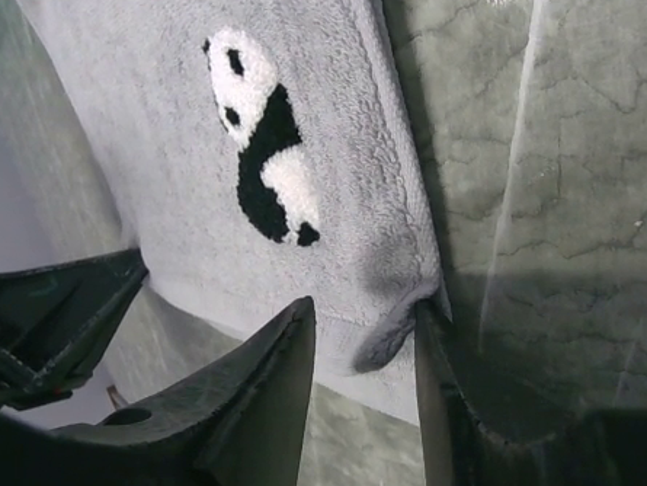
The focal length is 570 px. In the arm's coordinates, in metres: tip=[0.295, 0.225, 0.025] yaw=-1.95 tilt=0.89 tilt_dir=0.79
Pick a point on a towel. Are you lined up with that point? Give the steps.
Towel: at (213, 34)
Spot straight below the gripper: (389, 299)
Gap right in the image ≈ -0.072 m
Gap up in the image ≈ 0.057 m
Image right, in the arm's axes = (cos(yaw), sin(yaw)) = (cos(-1.95), sin(-1.95)) = (-0.370, -0.929)
Image up, in the arm's axes = (-sin(yaw), cos(yaw)) = (0.929, -0.370)
Move = gap right * image right + gap up * image up = -0.072 * (-0.370, -0.929) + 0.057 * (0.929, -0.370) = (0.080, 0.046) m
Goal = tip + move = (0.295, 0.225) + (0.080, 0.046) = (0.375, 0.271) m
Distance to move = sqrt(0.080^2 + 0.046^2) = 0.092 m
Lined up (within 0.02 m)? 0.092 >= 0.02, so no
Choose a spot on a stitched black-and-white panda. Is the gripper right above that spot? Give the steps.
Stitched black-and-white panda: at (276, 195)
Spot straight below the gripper: (389, 299)
Gap right in the image ≈ -0.047 m
Gap up in the image ≈ 0.013 m
Image right, in the arm's axes = (cos(yaw), sin(yaw)) = (cos(-1.95), sin(-1.95)) = (-0.370, -0.929)
Image up, in the arm's axes = (-sin(yaw), cos(yaw)) = (0.929, -0.370)
Move = gap right * image right + gap up * image up = -0.047 * (-0.370, -0.929) + 0.013 * (0.929, -0.370) = (0.029, 0.039) m
Goal = tip + move = (0.295, 0.225) + (0.029, 0.039) = (0.324, 0.264) m
Distance to move = sqrt(0.029^2 + 0.039^2) = 0.049 m
Lined up (within 0.02 m)? 0.049 >= 0.02, so no
